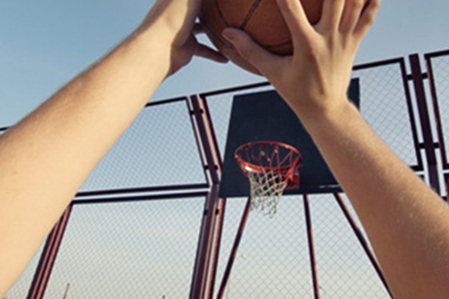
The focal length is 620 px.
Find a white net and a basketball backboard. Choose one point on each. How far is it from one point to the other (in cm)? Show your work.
White net: pixel (266, 190), depth ≈ 424.1 cm
Basketball backboard: pixel (274, 128), depth ≈ 471.2 cm
Difference across the image ≈ 42.2 cm
Depth difference = 471.2 - 424.1 = 47.1 cm
Total distance = sqrt(difference across the image^2 + depth difference^2) = sqrt(42.2^2 + 47.1^2) = 63.2 cm
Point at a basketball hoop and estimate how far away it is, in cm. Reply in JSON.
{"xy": [268, 171], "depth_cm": 436.0}
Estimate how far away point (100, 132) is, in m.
1.755
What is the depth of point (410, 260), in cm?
172.1
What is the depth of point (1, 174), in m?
1.653
